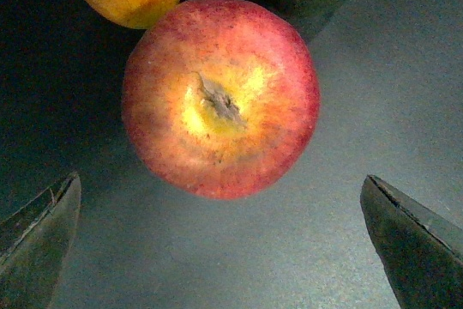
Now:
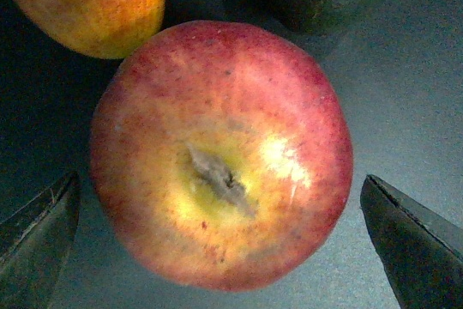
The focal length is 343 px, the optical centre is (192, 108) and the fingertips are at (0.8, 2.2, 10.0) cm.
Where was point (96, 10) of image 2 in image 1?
out of view
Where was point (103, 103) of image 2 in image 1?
[138, 47]
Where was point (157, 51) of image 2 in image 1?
[180, 12]
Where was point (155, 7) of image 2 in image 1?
out of view
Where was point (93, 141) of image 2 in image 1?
[129, 75]
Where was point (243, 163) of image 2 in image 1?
[239, 90]
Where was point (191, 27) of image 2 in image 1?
[205, 0]
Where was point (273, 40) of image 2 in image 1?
[265, 12]
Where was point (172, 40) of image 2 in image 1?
[191, 6]
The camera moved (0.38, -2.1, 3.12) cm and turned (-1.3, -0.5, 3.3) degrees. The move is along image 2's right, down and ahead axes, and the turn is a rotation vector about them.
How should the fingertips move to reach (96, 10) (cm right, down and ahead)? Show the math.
In image 1: out of view, so can't triangulate
Depth by eye: about 10.5 cm
Right of the camera = (x - centre x) * depth / focal length = (96 - 192) * 10.5 / 343 = -2.9 cm
Down from the camera = (y - centre y) * depth / focal length = (10 - 108) * 10.5 / 343 = -3.0 cm
Offset = (right, down, depth) - fingertips = (-2.9, -3.0, 10.5) - (0.8, 2.2, 10.0) = (-3.7, -5.2, 0.5) cm
If I closed now, would that point be between the fingertips? no
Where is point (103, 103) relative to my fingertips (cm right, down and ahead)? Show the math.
In image 1: (138, 47)
Lens distortion: small
Corrected for the turn = (138, 47) rotated by (1.3, 0.5, -3.3) degrees = (137, 42)
Disparity in y = 42 - 103 = -61 px
Pixels from centre = 42 - 108 = -66 px
Depth = (focal length * move down - pixels from centre * move ahead) / disparity = (343 * (-2.1) - (-66) * 3.12) / (-61) = (-720.3 - (-205.92)) / (-61) = -514.38 / (-61) = 8.4 cm
Right of the camera = (x - centre x) * depth / focal length = (103 - 192) * 8.4 / 343 = -2.2 cm
Down from the camera = (y - centre y) * depth / focal length = (103 - 108) * 8.4 / 343 = -0.1 cm
Offset = (right, down, depth) - fingertips = (-2.2, -0.1, 8.4) - (0.8, 2.2, 10.0) = (-3.0, -2.3, -1.6) cm
If I closed now, would that point be between the fingertips? no
